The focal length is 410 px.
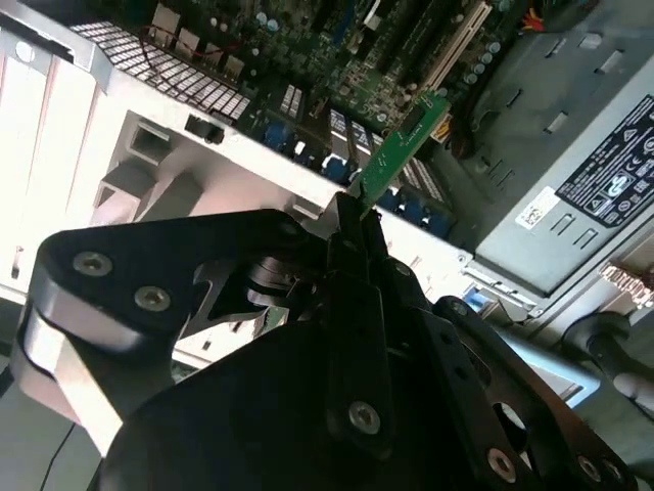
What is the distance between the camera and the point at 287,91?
1.006ft

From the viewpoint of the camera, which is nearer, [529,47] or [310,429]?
[310,429]

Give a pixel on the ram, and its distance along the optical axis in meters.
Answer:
[404, 143], 0.156 meters

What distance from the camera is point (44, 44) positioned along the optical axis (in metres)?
0.203

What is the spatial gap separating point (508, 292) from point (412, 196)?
89mm

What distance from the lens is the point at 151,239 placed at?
0.087m

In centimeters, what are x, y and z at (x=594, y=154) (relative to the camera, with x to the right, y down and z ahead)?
(14.7, -4.8, 21.9)

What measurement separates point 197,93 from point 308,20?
12.0cm

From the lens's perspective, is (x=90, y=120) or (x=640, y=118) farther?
(x=90, y=120)

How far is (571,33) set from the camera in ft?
0.853

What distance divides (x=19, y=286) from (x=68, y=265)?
1.713ft

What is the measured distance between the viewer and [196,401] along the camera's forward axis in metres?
0.064

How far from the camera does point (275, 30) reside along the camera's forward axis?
31.6 centimetres

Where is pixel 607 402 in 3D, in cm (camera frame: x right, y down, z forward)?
(131.3, 74.5, 186.3)

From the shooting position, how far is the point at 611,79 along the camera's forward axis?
212 millimetres

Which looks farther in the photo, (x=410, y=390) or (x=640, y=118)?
(x=640, y=118)

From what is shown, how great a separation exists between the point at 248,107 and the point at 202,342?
35.1 centimetres

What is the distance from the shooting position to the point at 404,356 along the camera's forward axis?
0.096m
